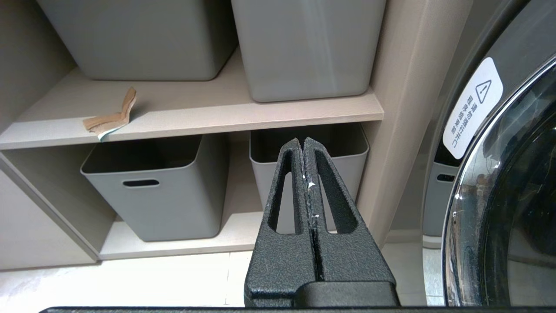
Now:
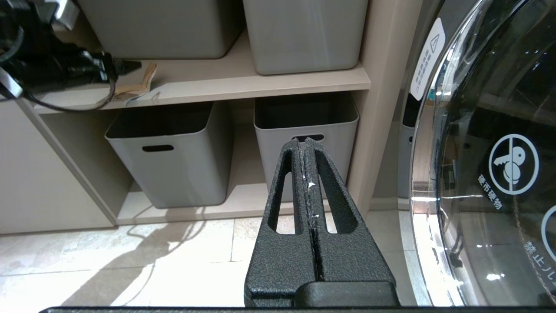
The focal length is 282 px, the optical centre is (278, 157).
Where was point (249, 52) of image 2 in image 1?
[243, 75]
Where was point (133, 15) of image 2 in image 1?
[110, 33]
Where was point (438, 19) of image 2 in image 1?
[489, 59]
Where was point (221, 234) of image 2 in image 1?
[215, 268]
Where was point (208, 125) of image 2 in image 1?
[197, 159]
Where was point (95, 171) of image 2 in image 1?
[73, 205]
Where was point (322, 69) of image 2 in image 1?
[327, 96]
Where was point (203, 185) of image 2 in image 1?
[194, 219]
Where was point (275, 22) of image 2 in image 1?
[272, 45]
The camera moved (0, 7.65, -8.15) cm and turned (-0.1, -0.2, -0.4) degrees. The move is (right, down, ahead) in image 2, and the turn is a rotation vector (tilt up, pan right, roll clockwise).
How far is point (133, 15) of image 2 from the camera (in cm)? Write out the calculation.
Same point in image 1: (110, 33)
Lens distortion: small
Without the rotation = (110, 33) rotated by (0.1, 0.2, 0.4) degrees = (112, 32)
Disparity in x = 112 − 133 = -21 px
Pixels from centre = 112 − 278 = -166 px
Depth = (focal length × move right − pixels from centre × move ahead) ÷ disparity = (282 × 0 − (-166) × (-8.15)) ÷ (-21) = (0 − 1352.9) ÷ (-21) = -1352.9 ÷ (-21) = 64.4 cm
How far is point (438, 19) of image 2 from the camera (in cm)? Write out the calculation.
Same point in image 1: (489, 59)
Lens distortion: small
Without the rotation = (489, 59) rotated by (0.1, 0.2, 0.4) degrees = (491, 60)
Disparity in x = 491 − 438 = 53 px
Pixels from centre = 491 − 278 = 213 px
Depth = (focal length × move right − pixels from centre × move ahead) ÷ disparity = (282 × 0 − 213 × (-8.15)) ÷ 53 = (0 − (-1735.95)) ÷ 53 = 1735.95 ÷ 53 = 32.8 cm
